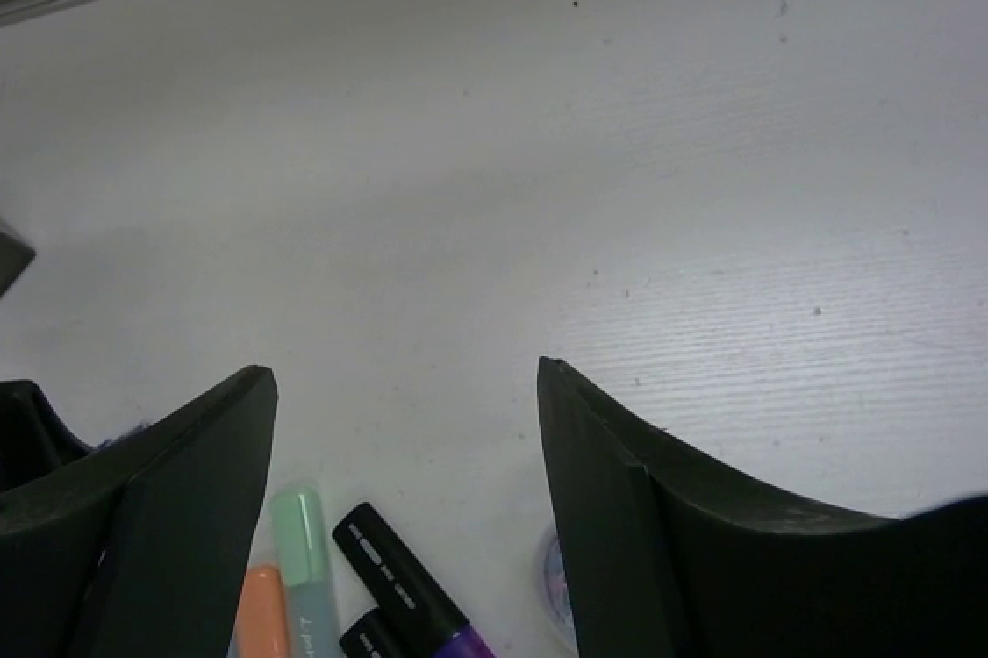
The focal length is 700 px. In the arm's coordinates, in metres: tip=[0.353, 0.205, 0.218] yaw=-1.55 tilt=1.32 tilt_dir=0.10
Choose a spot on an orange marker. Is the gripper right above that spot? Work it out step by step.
Orange marker: pixel (264, 637)
Going straight down, the gripper lands at: (538, 499)
Gap right in the picture ≈ -0.124 m
Gap up in the picture ≈ -0.056 m
Picture right, in the arm's axes = (cos(yaw), sin(yaw)) = (cos(-1.55), sin(-1.55)) = (0.021, -1.000)
Picture up, in the arm's axes = (-sin(yaw), cos(yaw)) = (1.000, 0.021)
Move = gap right × picture right + gap up × picture up = -0.124 × (0.021, -1.000) + (-0.056) × (1.000, 0.021) = (-0.059, 0.123) m
New position = tip + move = (0.353, 0.205) + (-0.059, 0.123) = (0.294, 0.328) m
Length of the move = √((-0.059)² + 0.123²) = 0.136 m
Lined up (within 0.02 m)? 0.136 ≥ 0.02, so no
